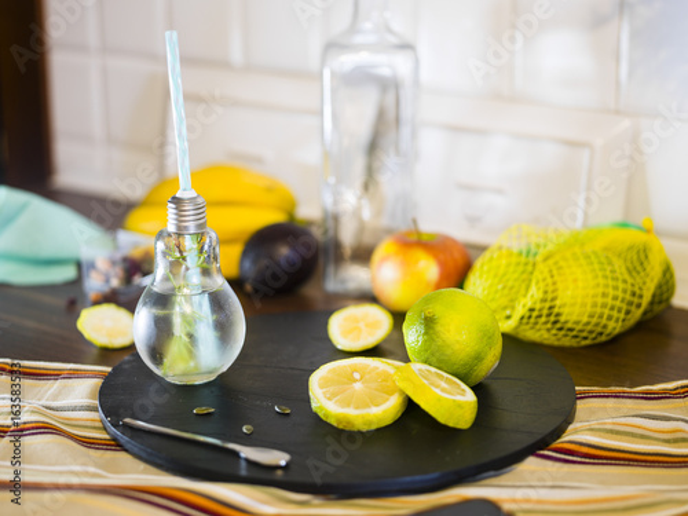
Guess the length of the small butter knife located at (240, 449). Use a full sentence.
At its longest, the small butter knife located at (240, 449) measures roughly 10.8 centimetres.
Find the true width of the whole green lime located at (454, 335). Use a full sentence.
For the whole green lime located at (454, 335), the width is 7.2 centimetres.
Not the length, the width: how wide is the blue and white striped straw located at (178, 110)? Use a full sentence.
The breadth of the blue and white striped straw located at (178, 110) is about 0.7 centimetres.
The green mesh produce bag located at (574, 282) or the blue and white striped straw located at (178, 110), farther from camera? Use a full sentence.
Of the pair the green mesh produce bag located at (574, 282) and the blue and white striped straw located at (178, 110), the one farther out is the green mesh produce bag.
